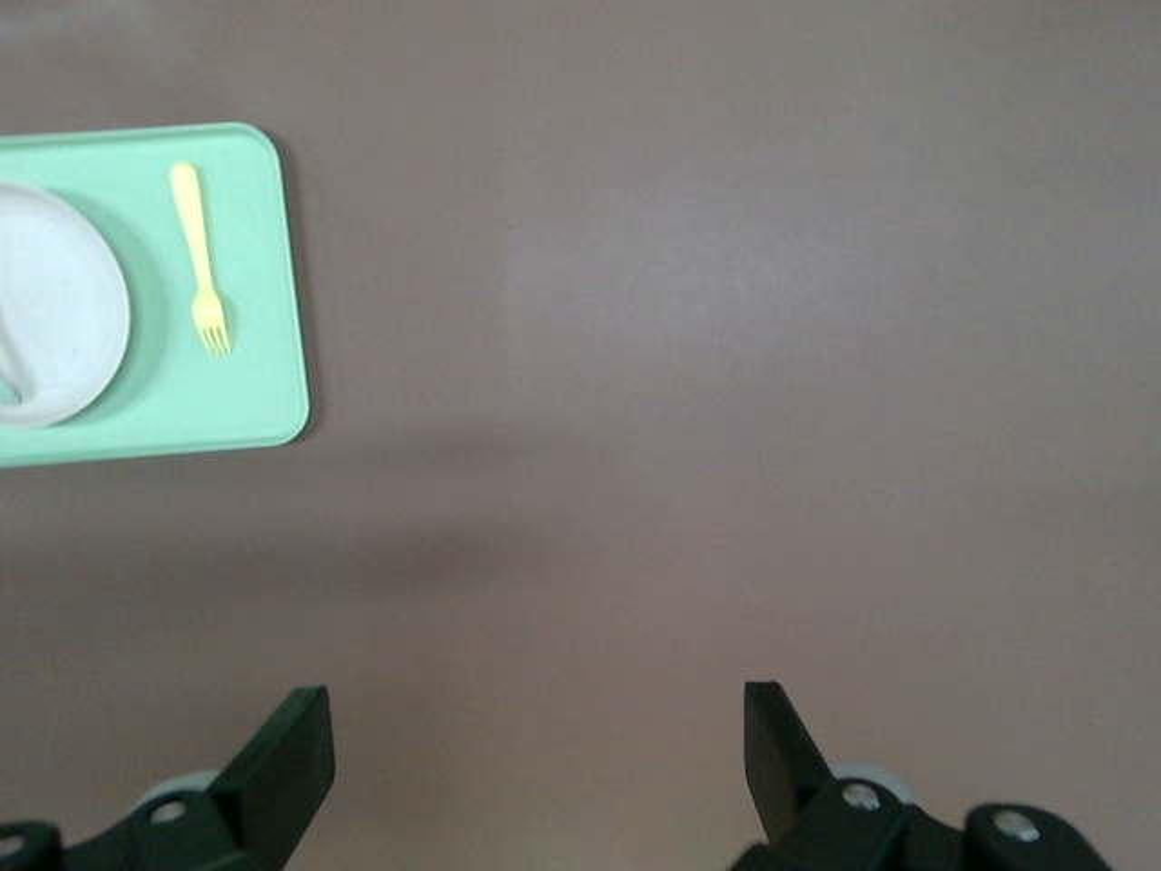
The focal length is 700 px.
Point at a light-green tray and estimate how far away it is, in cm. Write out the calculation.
Position in the image: (175, 400)
Edge pixels: (134, 131), (155, 455)
Apparent size = sqrt((155 - 134)**2 + (455 - 131)**2) = 325 px
Physical size ~ 27.0 cm
Distance = focal length * physical size / apparent size = 700 * 27.0 / 325 = 58.2 cm
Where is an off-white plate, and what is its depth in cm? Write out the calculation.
Position in the image: (62, 282)
Edge pixels: (65, 204), (65, 418)
Apparent size = 418 - 204 = 214 px
Physical size ~ 17.8 cm
Distance = focal length * physical size / apparent size = 700 * 17.8 / 214 = 58.2 cm
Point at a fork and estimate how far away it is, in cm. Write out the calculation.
Position in the image: (207, 309)
Edge pixels: (178, 164), (216, 355)
Apparent size = sqrt((216 - 178)**2 + (355 - 164)**2) = 195 px
Physical size ~ 15.8 cm
Distance = focal length * physical size / apparent size = 700 * 15.8 / 195 = 56.7 cm
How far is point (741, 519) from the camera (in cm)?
62.8
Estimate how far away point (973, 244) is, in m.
0.597
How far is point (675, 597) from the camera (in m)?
0.638
